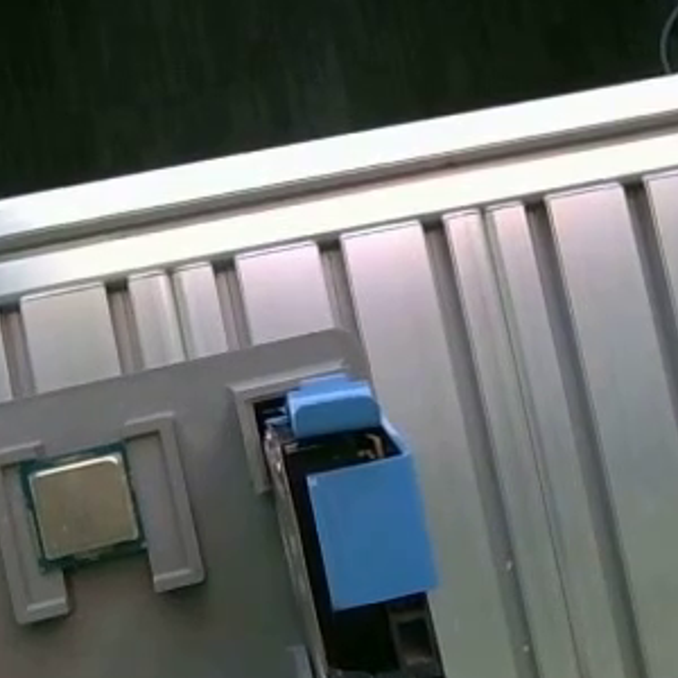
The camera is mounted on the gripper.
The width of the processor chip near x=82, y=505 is 3.3 centimeters.
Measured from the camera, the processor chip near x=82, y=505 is 30.0 centimeters away.
